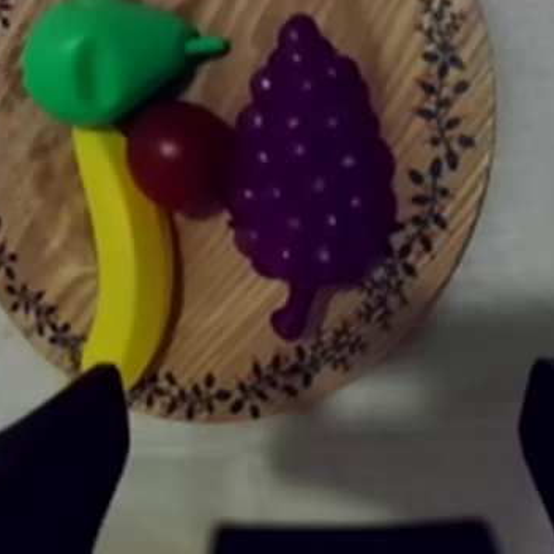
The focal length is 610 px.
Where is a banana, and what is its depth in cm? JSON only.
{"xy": [131, 262], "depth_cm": 28.3}
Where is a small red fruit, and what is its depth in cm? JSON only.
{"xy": [179, 155], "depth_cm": 26.5}
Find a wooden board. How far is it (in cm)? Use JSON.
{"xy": [450, 73], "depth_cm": 25.7}
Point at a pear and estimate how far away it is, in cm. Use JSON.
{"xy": [103, 59], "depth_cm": 25.8}
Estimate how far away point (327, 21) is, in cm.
27.7
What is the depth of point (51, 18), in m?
0.254
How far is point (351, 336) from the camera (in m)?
0.287
